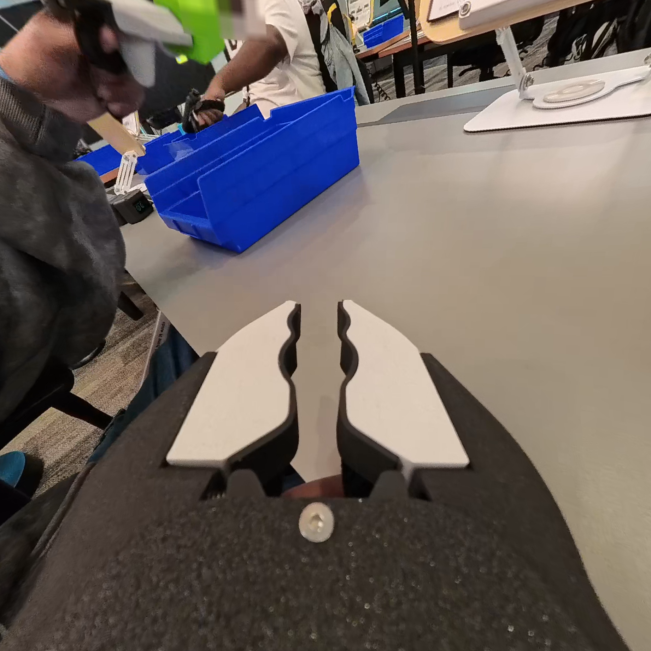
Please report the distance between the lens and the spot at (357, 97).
Around 1242 millimeters.
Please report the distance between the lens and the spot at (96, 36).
Around 235 millimeters.
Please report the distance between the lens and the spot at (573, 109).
Around 363 millimeters.
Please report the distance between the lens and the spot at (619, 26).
Around 1437 millimeters.
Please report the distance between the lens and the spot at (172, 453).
Around 63 millimeters.
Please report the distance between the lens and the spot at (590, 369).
Around 152 millimeters.
